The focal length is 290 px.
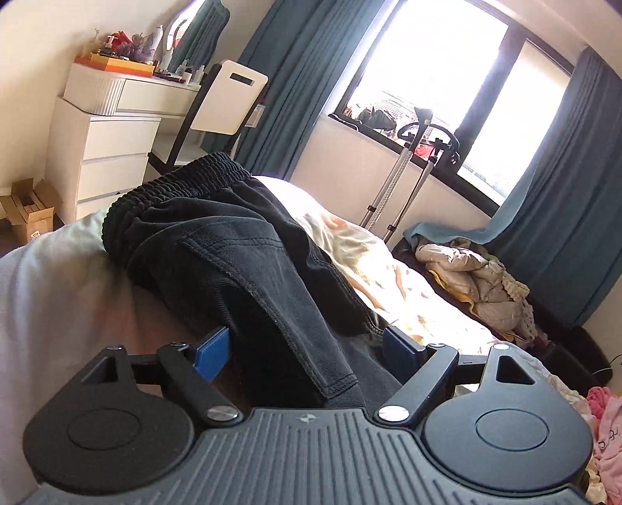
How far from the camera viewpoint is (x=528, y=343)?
3.742 feet

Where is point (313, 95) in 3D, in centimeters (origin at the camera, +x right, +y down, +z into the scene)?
(3.3, -98.8, 155.8)

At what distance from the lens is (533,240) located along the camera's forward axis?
139.1cm

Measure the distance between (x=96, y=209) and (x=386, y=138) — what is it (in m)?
1.554

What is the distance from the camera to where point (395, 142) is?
1585 millimetres

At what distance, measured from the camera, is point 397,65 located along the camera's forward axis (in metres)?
1.568

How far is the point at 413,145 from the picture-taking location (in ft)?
4.146

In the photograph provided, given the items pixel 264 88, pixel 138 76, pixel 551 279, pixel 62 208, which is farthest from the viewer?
pixel 551 279

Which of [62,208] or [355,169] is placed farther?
[355,169]

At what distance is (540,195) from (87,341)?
6.420 feet

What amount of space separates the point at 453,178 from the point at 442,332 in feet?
4.836

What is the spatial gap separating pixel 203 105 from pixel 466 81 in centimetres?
161.2

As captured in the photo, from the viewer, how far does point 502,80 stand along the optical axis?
1307mm

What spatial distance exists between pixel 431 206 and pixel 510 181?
2.013 feet

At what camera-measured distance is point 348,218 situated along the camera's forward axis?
1.789 m

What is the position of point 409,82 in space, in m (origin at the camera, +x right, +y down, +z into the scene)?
(0.670, -1.178, 1.586)

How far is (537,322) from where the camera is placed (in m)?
1.489

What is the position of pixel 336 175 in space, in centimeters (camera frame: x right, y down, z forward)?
(17.4, -52.5, 174.3)

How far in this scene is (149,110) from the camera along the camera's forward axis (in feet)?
2.910

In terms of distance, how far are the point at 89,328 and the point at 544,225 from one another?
2004 mm

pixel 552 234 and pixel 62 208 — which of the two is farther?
pixel 552 234

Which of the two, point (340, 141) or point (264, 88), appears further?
point (340, 141)

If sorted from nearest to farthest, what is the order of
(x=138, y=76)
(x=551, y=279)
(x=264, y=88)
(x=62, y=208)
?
1. (x=138, y=76)
2. (x=62, y=208)
3. (x=264, y=88)
4. (x=551, y=279)
